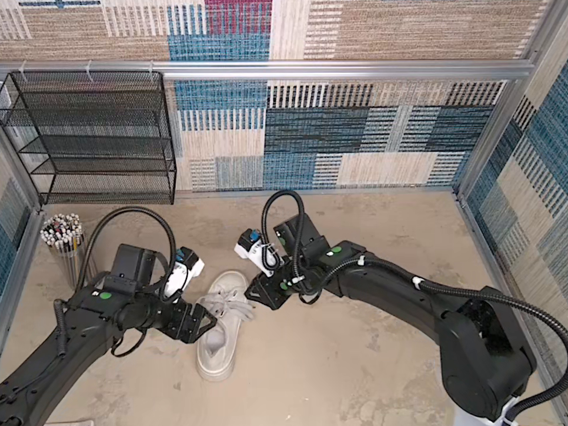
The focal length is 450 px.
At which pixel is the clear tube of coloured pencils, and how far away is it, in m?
(64, 234), 0.905 m
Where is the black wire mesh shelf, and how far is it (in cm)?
(77, 133), 110.5 cm
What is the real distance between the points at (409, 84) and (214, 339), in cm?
72.3
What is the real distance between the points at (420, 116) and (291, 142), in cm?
31.8
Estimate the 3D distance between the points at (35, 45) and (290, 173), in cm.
68.1
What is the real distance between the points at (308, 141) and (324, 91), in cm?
14.6
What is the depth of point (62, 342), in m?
0.530
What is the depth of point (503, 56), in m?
0.967
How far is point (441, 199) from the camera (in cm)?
122.7
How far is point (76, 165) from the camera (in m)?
1.179
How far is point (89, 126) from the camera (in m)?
1.098
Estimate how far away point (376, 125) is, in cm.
111.9
